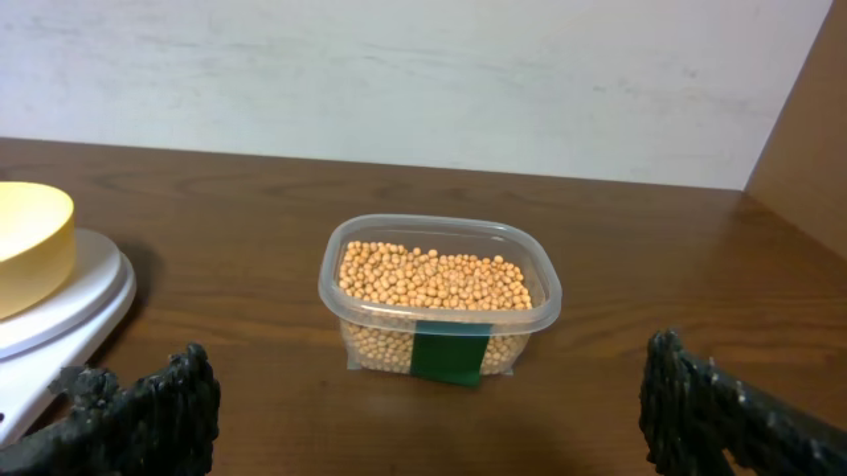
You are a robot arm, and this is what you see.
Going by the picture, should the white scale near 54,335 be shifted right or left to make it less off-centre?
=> right
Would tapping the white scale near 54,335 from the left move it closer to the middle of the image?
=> yes
